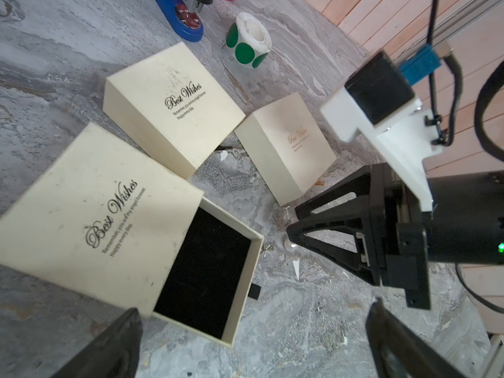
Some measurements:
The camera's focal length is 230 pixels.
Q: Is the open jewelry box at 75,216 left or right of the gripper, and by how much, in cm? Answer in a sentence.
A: The lateral offset of the open jewelry box at 75,216 from the gripper fingertips is 9.0 cm left.
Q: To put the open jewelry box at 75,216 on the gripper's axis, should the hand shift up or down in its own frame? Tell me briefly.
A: It's up.
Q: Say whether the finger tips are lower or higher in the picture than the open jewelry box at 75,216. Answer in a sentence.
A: The finger tips are lower in the picture.
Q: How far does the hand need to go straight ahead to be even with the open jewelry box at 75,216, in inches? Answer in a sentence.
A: Depth-wise, along the approach, the open jewelry box at 75,216 lies in front of the fingers by 1.3 in.
